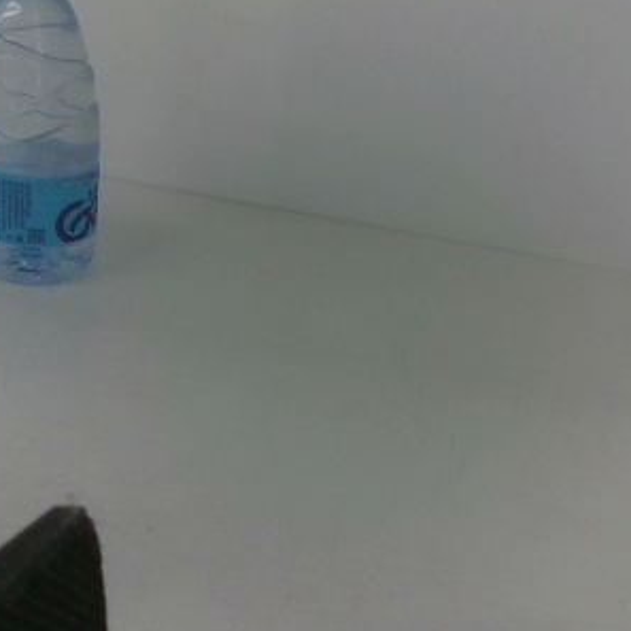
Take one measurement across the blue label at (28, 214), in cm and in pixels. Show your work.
Real size ≈ 3.3 cm
Edges: (26, 242), (31, 179)
Apparent size = √((31 − 26)² + (242 − 179)²) = 63 px
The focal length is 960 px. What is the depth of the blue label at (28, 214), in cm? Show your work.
Depth = focal length × real size ÷ apparent size = 960 × 3.3 ÷ 63 = 50.3 cm
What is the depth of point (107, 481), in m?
0.380
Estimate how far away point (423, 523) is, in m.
0.396
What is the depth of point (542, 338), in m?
0.559
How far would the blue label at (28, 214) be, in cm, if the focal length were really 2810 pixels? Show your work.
Depth = focal length × real size ÷ apparent size = 2810 × 3.3 ÷ 63 = 147.2 cm
